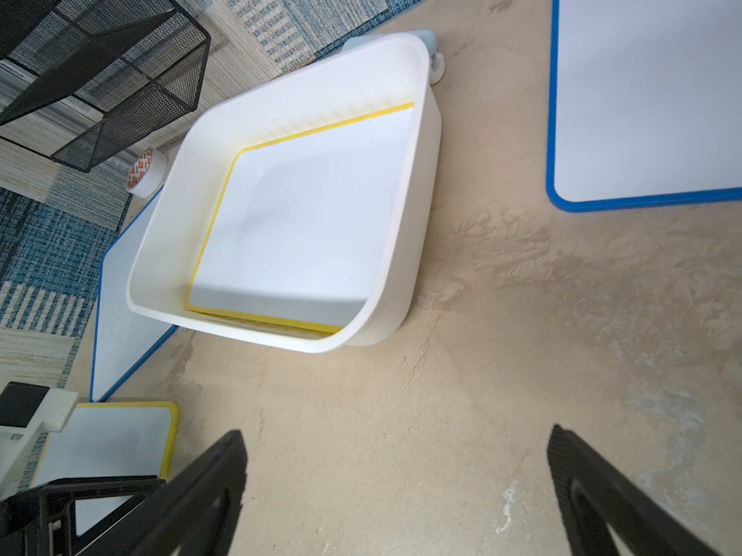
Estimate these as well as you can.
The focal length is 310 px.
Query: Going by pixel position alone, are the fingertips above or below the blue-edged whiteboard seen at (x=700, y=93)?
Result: below
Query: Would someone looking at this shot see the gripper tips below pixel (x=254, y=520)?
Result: no
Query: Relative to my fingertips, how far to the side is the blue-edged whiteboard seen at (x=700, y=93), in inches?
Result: right by 7.7in
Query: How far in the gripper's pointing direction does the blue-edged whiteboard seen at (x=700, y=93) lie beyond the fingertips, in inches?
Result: 6.7in
